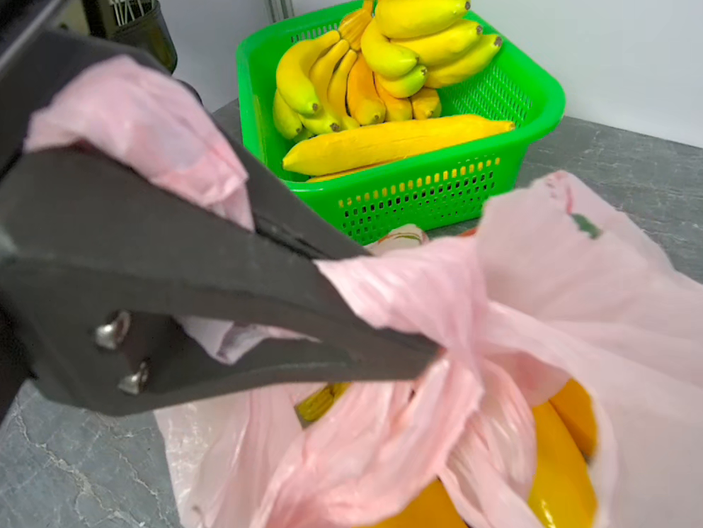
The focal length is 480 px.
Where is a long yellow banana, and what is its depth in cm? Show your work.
Location: (373, 144)
Edge pixels: (282, 163), (490, 120)
Apparent size = sqrt((490 - 282)^2 + (163 - 120)^2) = 212 px
Actual size: about 18.4 cm
Depth = focal length * actual size / apparent size = 480 * 18.4 / 212 = 41.7 cm
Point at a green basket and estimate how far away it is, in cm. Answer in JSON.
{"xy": [430, 191], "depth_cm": 39.4}
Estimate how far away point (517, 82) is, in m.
0.431
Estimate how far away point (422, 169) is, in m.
0.369
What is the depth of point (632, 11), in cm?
45.6
